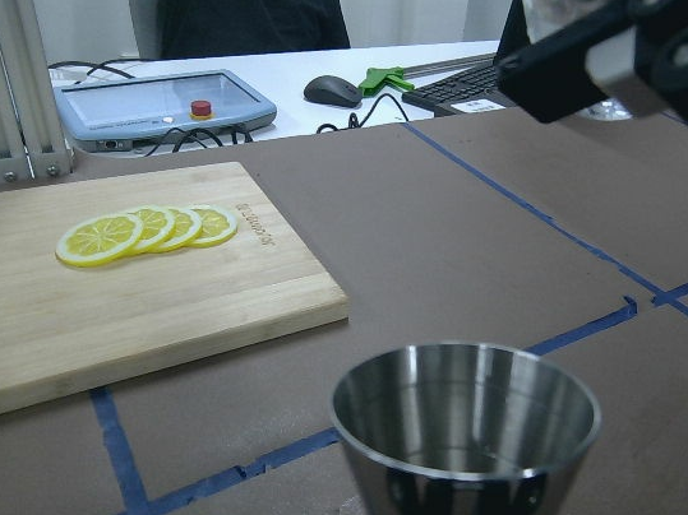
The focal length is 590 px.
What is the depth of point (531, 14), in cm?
14.8
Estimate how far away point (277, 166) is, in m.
0.599
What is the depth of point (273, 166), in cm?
59.9
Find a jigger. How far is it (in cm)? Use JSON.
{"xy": [467, 437], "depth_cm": 14.0}
